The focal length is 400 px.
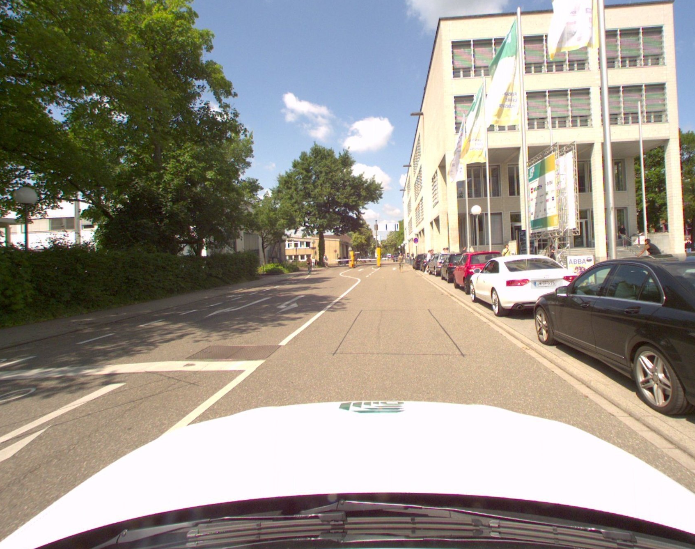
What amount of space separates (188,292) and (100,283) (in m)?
6.26

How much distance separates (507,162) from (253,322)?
31.0 metres

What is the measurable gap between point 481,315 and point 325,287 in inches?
469

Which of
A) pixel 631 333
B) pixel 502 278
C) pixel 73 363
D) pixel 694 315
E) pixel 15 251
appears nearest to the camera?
pixel 694 315

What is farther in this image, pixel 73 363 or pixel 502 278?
pixel 502 278

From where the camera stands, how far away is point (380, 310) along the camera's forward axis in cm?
1130

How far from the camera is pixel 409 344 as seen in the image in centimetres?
697

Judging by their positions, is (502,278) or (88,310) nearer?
(502,278)

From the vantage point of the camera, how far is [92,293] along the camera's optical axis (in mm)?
13952

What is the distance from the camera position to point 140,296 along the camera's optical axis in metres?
16.7

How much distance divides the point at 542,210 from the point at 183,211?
16329 mm

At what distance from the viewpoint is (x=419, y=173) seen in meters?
56.0

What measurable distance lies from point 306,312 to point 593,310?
25.9 ft

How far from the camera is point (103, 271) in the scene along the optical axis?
46.4ft

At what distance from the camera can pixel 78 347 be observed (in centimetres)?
863

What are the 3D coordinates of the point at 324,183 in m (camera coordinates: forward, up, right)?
(55.81, 12.76, -3.16)

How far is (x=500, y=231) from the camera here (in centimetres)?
3464

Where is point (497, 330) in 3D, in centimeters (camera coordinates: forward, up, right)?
(800, -111, 305)

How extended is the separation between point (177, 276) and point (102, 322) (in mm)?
7552

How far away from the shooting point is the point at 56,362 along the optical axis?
23.8 feet

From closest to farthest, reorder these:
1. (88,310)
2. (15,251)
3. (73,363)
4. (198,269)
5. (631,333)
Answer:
(631,333), (73,363), (15,251), (88,310), (198,269)

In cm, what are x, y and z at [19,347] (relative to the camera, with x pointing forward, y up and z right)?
(896, -151, -698)

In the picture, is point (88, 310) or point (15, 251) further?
point (88, 310)
